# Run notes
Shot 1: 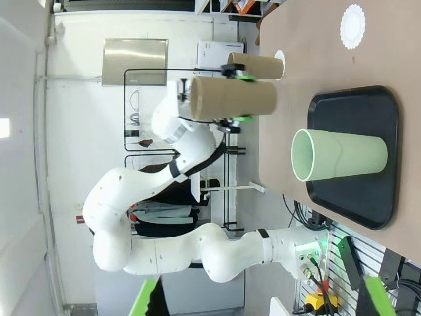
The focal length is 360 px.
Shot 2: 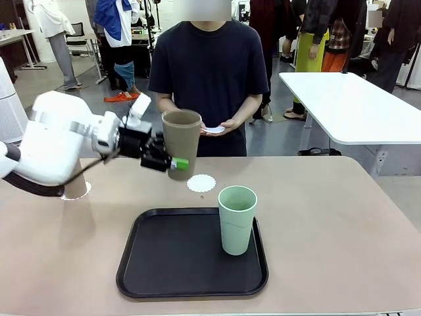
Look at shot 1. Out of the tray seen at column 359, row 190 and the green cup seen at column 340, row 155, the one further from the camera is the tray.
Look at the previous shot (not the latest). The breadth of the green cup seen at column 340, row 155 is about 3 inches.
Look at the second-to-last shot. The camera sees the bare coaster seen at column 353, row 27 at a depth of 26 inches.
